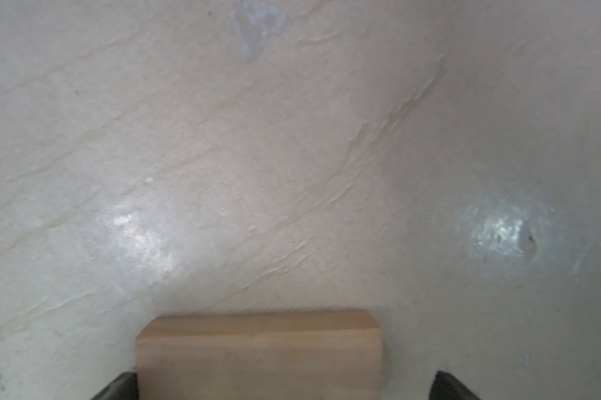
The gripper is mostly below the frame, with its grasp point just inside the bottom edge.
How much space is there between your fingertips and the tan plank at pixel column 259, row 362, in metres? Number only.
0.013

